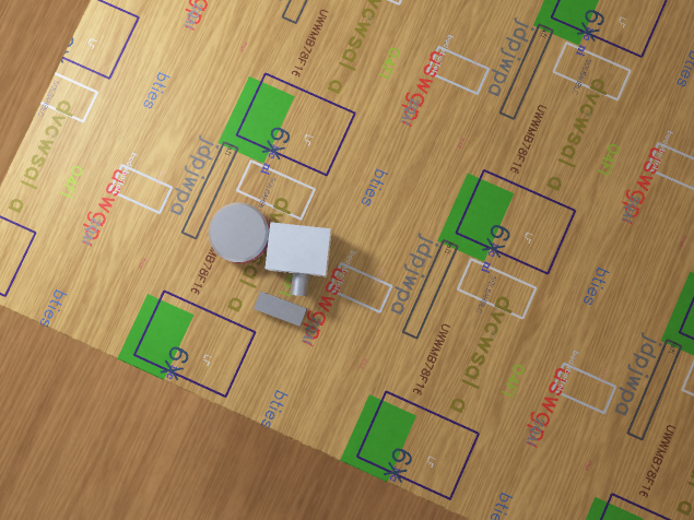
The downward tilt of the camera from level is 87 deg.
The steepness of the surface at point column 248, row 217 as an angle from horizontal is 0 deg.
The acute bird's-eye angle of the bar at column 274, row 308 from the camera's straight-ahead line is 65 deg.
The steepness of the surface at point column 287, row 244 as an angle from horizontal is 0 deg.
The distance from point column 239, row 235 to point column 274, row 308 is 11.4 centimetres.
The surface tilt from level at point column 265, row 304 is 0 deg.
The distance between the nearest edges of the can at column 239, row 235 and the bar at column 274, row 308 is 4.5 centimetres.
